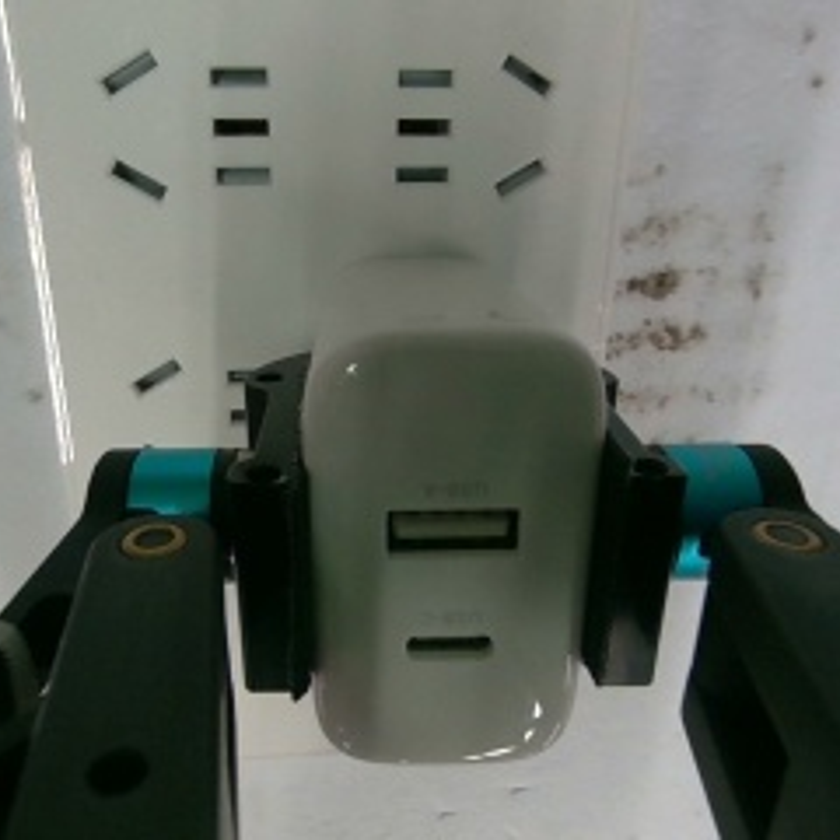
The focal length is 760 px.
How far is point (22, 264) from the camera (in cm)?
13.4
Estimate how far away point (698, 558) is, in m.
0.09
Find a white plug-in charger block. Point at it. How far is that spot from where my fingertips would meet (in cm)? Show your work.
Where the fingertips would meet: pixel (408, 477), depth ≈ 11.2 cm
White plug-in charger block: pixel (456, 393), depth ≈ 8.1 cm
Ahead = object depth - fingertip depth = 8.1 - 11.2 = -3.1 cm
Right of the fingertips ≈ 0.3 cm
Down from the fingertips ≈ -1.1 cm
Straight-line distance = √(ahead² + right² + down²) = √((-3.1)² + 0.3² + (-1.1)²) = 3.3 cm
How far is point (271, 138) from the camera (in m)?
0.10
